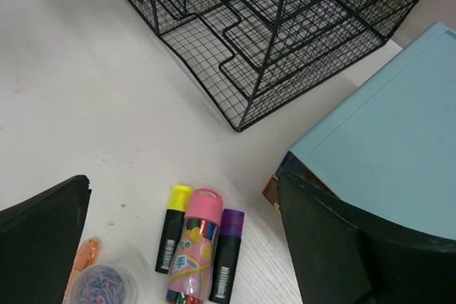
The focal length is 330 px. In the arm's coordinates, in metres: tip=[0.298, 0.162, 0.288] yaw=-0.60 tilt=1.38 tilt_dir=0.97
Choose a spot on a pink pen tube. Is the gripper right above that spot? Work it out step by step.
Pink pen tube: at (194, 249)
Spot straight below the gripper: (189, 258)
Error right in the picture ~ 0.005 m
Error up in the picture ~ 0.010 m
Picture right, in the arm's axes = (cos(yaw), sin(yaw)) = (cos(-0.60), sin(-0.60)) = (0.825, -0.565)
Picture up, in the arm's axes = (-sin(yaw), cos(yaw)) = (0.565, 0.825)
Move = error right * picture right + error up * picture up = 0.005 * (0.825, -0.565) + 0.010 * (0.565, 0.825) = (0.010, 0.005) m
New position = tip + move = (0.298, 0.162) + (0.010, 0.005) = (0.308, 0.167) m
Length of the move = sqrt(0.010**2 + 0.005**2) = 0.011 m
Lined up (within 0.02 m)? 0.011 < 0.02, so yes
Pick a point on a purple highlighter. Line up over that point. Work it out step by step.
Purple highlighter: at (227, 257)
Spot straight below the gripper: (189, 258)
Error right in the picture ~ 0.043 m
Error up in the picture ~ 0.005 m
Picture right, in the arm's axes = (cos(yaw), sin(yaw)) = (cos(-0.60), sin(-0.60)) = (0.825, -0.565)
Picture up, in the arm's axes = (-sin(yaw), cos(yaw)) = (0.565, 0.825)
Move = error right * picture right + error up * picture up = 0.043 * (0.825, -0.565) + 0.005 * (0.565, 0.825) = (0.038, -0.020) m
New position = tip + move = (0.298, 0.162) + (0.038, -0.020) = (0.336, 0.142) m
Length of the move = sqrt(0.038**2 + (-0.020)**2) = 0.043 m
Lined up before moving (within 0.02 m)? 0.043 >= 0.02, so no
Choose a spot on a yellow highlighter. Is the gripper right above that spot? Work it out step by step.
Yellow highlighter: at (171, 226)
Spot straight below the gripper: (189, 258)
Error right in the picture ~ -0.022 m
Error up in the picture ~ 0.041 m
Picture right, in the arm's axes = (cos(yaw), sin(yaw)) = (cos(-0.60), sin(-0.60)) = (0.825, -0.565)
Picture up, in the arm's axes = (-sin(yaw), cos(yaw)) = (0.565, 0.825)
Move = error right * picture right + error up * picture up = -0.022 * (0.825, -0.565) + 0.041 * (0.565, 0.825) = (0.005, 0.046) m
New position = tip + move = (0.298, 0.162) + (0.005, 0.046) = (0.303, 0.208) m
Length of the move = sqrt(0.005**2 + 0.046**2) = 0.046 m
Lined up (within 0.02 m)? 0.046 >= 0.02, so no
